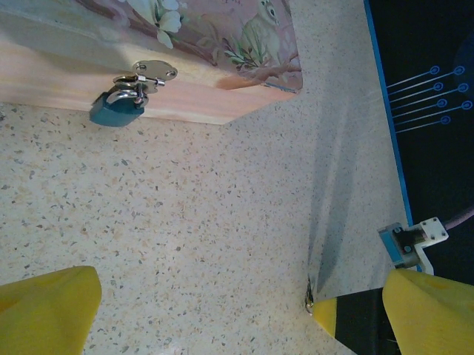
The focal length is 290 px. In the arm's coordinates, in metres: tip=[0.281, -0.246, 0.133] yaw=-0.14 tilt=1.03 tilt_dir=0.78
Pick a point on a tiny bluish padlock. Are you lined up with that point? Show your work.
Tiny bluish padlock: pixel (119, 114)
Going straight down, the gripper lands at: (101, 270)
Offset right in the image ~ -0.015 m (as if seen from straight overhead; perspective puts the point's pixel right of the landing spot)
Offset up in the image ~ 0.087 m
Image right, in the arm's axes = (cos(yaw), sin(yaw)) = (cos(-0.14), sin(-0.14)) = (0.990, -0.140)
Image up, in the arm's axes = (-sin(yaw), cos(yaw)) = (0.140, 0.990)
Move = offset right * image right + offset up * image up = -0.015 * (0.990, -0.140) + 0.087 * (0.140, 0.990) = (-0.003, 0.088) m
Target = tip + move = (0.281, -0.246) + (-0.003, 0.088) = (0.278, -0.158) m
Distance to move = sqrt((-0.003)**2 + 0.088**2) = 0.088 m
Lined up (within 0.02 m)? 0.088 >= 0.02, so no
